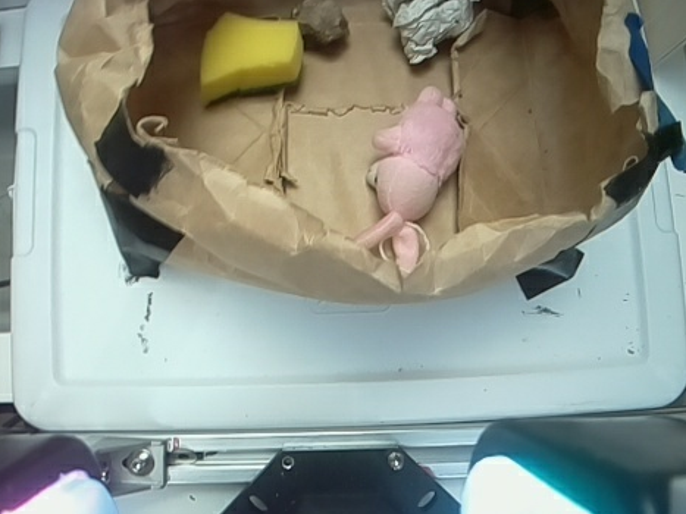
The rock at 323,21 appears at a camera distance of 287 mm.
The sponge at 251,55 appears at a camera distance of 271 mm.
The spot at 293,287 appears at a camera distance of 180 mm.
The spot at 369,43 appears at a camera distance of 313 mm.
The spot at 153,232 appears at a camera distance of 183 mm.
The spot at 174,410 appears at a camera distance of 267 mm.
